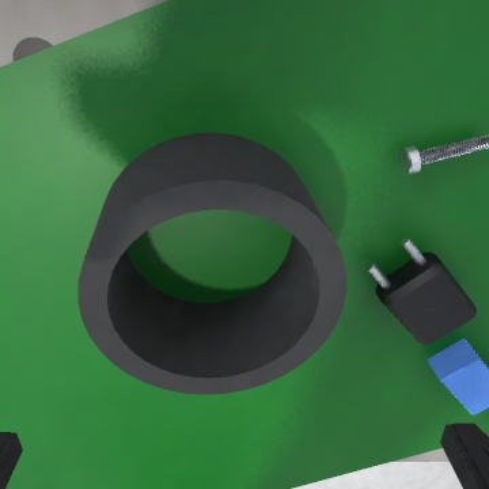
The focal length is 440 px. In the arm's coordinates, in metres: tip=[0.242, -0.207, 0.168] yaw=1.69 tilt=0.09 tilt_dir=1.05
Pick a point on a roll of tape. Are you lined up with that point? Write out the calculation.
Roll of tape: at (218, 330)
Going straight down, the gripper lands at: (209, 212)
Offset right in the image: about 0.002 m
Offset up in the image: about -0.051 m
Image right, in the arm's axes = (cos(yaw), sin(yaw)) = (cos(1.69), sin(1.69)) = (-0.119, 0.993)
Image up, in the arm's axes = (-sin(yaw), cos(yaw)) = (-0.993, -0.119)
Move = offset right * image right + offset up * image up = 0.002 * (-0.119, 0.993) + (-0.051) * (-0.993, -0.119) = (0.050, 0.008) m
Goal = tip + move = (0.242, -0.207) + (0.050, 0.008) = (0.292, -0.199) m
Distance to move = sqrt(0.050^2 + 0.008^2) = 0.051 m
Lined up (within 0.02 m)? 0.051 >= 0.02, so no
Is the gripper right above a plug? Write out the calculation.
Plug: at (424, 296)
Going straight down, the gripper lands at: (209, 212)
Offset right in the image: about 0.099 m
Offset up in the image: about -0.041 m
Image right, in the arm's axes = (cos(yaw), sin(yaw)) = (cos(1.69), sin(1.69)) = (-0.119, 0.993)
Image up, in the arm's axes = (-sin(yaw), cos(yaw)) = (-0.993, -0.119)
Move = offset right * image right + offset up * image up = 0.099 * (-0.119, 0.993) + (-0.041) * (-0.993, -0.119) = (0.029, 0.103) m
Goal = tip + move = (0.242, -0.207) + (0.029, 0.103) = (0.271, -0.104) m
Distance to move = sqrt(0.029^2 + 0.103^2) = 0.107 m
Lined up (within 0.02 m)? 0.107 >= 0.02, so no
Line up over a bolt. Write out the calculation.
Bolt: at (440, 152)
Going straight down, the gripper lands at: (209, 212)
Offset right in the image: about 0.095 m
Offset up in the image: about 0.026 m
Image right, in the arm's axes = (cos(yaw), sin(yaw)) = (cos(1.69), sin(1.69)) = (-0.119, 0.993)
Image up, in the arm's axes = (-sin(yaw), cos(yaw)) = (-0.993, -0.119)
Move = offset right * image right + offset up * image up = 0.095 * (-0.119, 0.993) + 0.026 * (-0.993, -0.119) = (-0.037, 0.091) m
Goal = tip + move = (0.242, -0.207) + (-0.037, 0.091) = (0.205, -0.116) m
Distance to move = sqrt((-0.037)^2 + 0.091^2) = 0.098 m
Already lined up (within 0.02 m)? 0.098 >= 0.02, so no
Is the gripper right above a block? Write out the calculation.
Block: at (467, 376)
Going straight down, the gripper lands at: (209, 212)
Offset right in the image: about 0.136 m
Offset up in the image: about -0.099 m
Image right, in the arm's axes = (cos(yaw), sin(yaw)) = (cos(1.69), sin(1.69)) = (-0.119, 0.993)
Image up, in the arm's axes = (-sin(yaw), cos(yaw)) = (-0.993, -0.119)
Move = offset right * image right + offset up * image up = 0.136 * (-0.119, 0.993) + (-0.099) * (-0.993, -0.119) = (0.082, 0.147) m
Goal = tip + move = (0.242, -0.207) + (0.082, 0.147) = (0.324, -0.060) m
Distance to move = sqrt(0.082^2 + 0.147^2) = 0.168 m
Lined up (within 0.02 m)? 0.168 >= 0.02, so no
